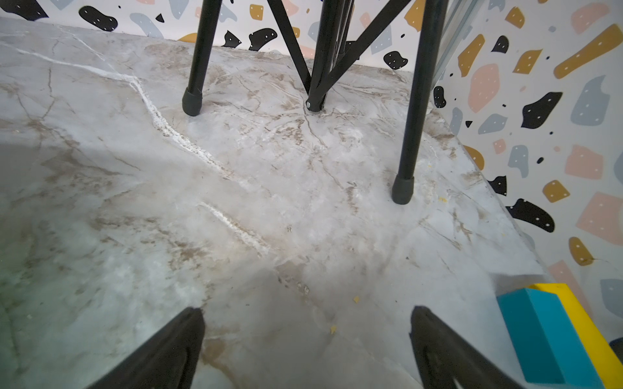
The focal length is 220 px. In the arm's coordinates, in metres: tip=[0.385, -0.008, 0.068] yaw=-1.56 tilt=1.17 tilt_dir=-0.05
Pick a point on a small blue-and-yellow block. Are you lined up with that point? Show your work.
Small blue-and-yellow block: at (552, 336)
Going straight down, the gripper lands at: (295, 338)
Offset right in the picture ≈ 0.159 m
Offset up in the picture ≈ 0.001 m
Picture right, in the arm's axes = (cos(yaw), sin(yaw)) = (cos(-1.56), sin(-1.56)) = (0.011, -1.000)
Picture up, in the arm's axes = (-sin(yaw), cos(yaw)) = (1.000, 0.011)
Move = offset right × picture right + offset up × picture up = 0.159 × (0.011, -1.000) + 0.001 × (1.000, 0.011) = (0.003, -0.159) m
Target = tip + move = (0.385, -0.008) + (0.003, -0.159) = (0.388, -0.167) m
Length of the move = √(0.003² + (-0.159)²) = 0.159 m
Lined up (within 0.02 m)? 0.159 ≥ 0.02, so no
